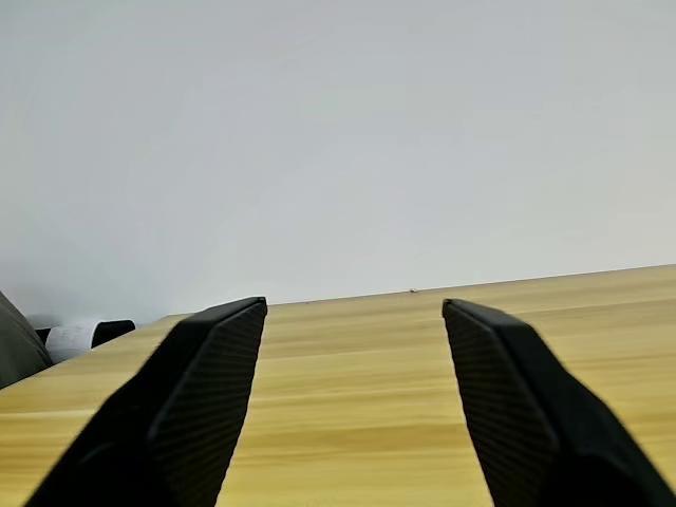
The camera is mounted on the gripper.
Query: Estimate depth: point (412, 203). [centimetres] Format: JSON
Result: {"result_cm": 69.6}
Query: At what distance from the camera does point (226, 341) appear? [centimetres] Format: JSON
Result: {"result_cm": 7.4}
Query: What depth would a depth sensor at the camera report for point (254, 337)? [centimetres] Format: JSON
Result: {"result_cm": 9.4}
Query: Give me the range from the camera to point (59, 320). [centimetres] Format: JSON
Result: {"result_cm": 85.4}
